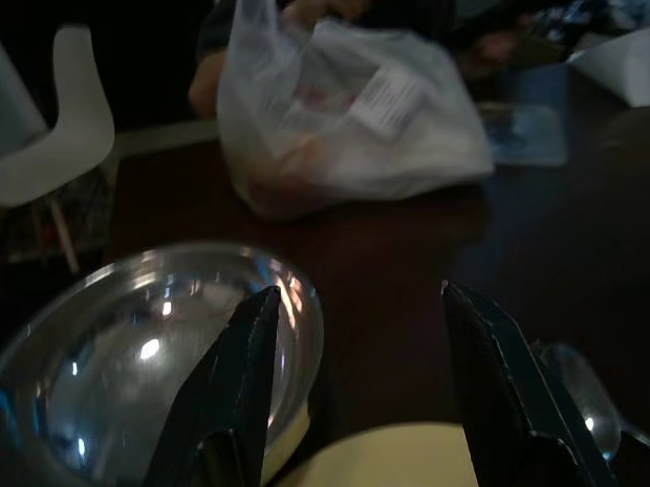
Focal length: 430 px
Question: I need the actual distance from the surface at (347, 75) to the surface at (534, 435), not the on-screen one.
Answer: About 41.8cm.

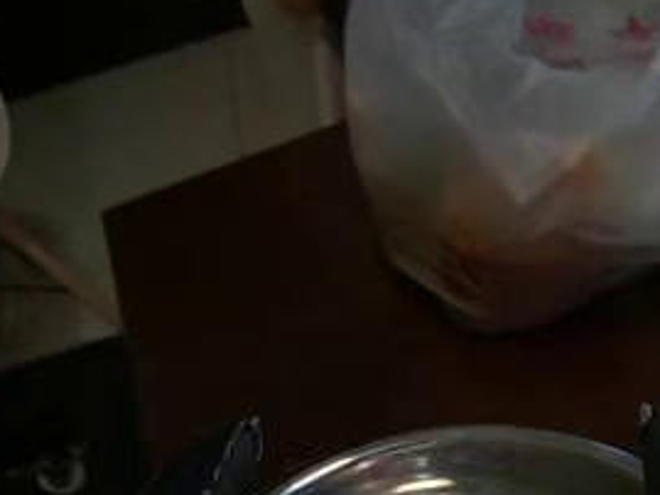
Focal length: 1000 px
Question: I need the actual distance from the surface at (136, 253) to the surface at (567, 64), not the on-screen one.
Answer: About 24.7cm.

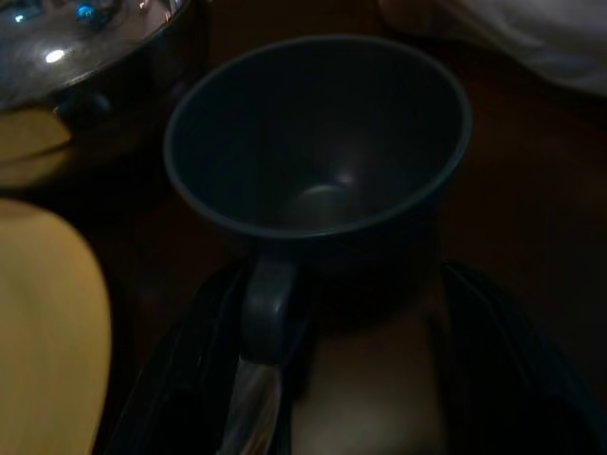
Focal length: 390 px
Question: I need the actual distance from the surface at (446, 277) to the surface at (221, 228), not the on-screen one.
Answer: About 6.2cm.

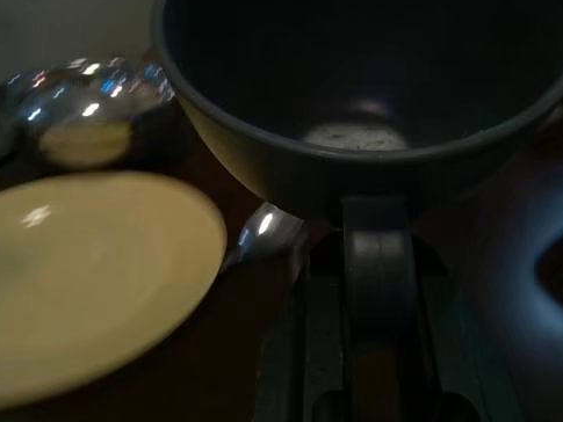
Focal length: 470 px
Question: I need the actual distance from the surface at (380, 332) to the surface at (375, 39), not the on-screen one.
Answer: About 10.8cm.

